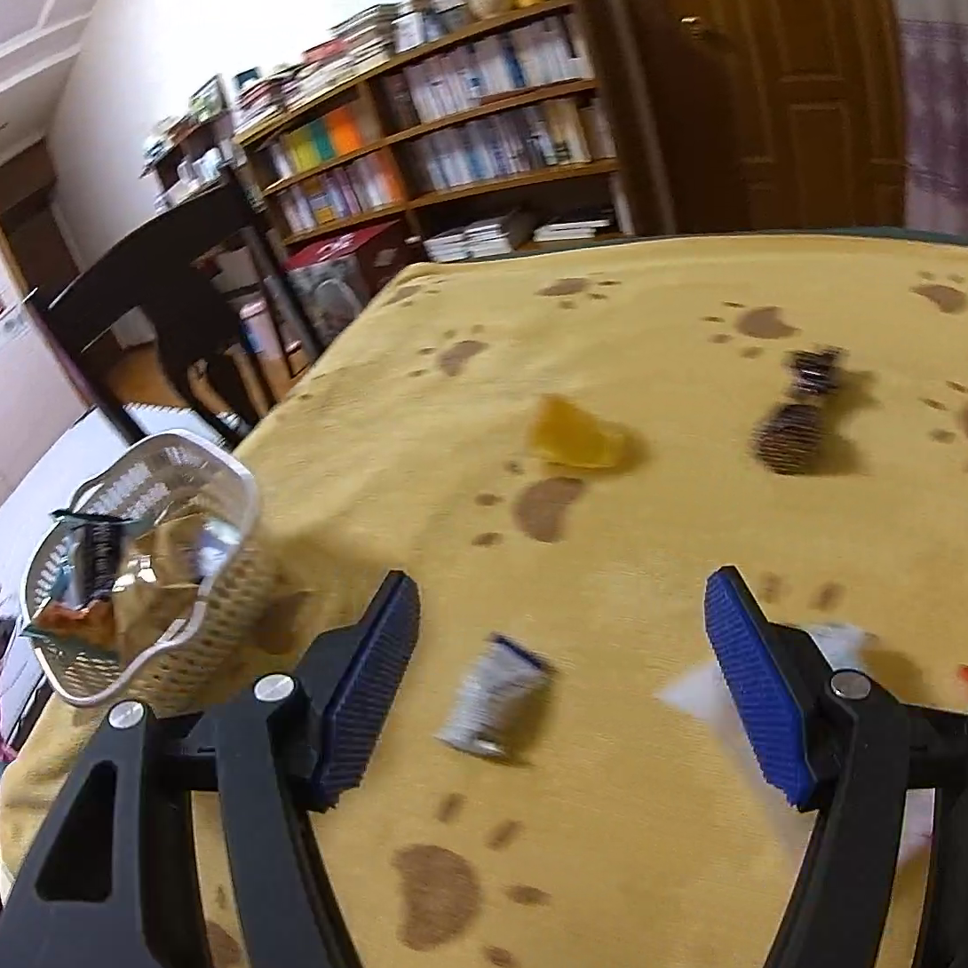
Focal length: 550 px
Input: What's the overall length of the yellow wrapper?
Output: Roughly 5.0 cm.
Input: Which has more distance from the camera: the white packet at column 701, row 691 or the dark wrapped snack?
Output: The dark wrapped snack.
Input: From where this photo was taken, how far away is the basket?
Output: Roughly 21.7 cm.
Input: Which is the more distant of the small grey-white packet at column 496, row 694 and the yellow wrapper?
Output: The yellow wrapper.
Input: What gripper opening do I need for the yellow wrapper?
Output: Roughly 3.0 cm.
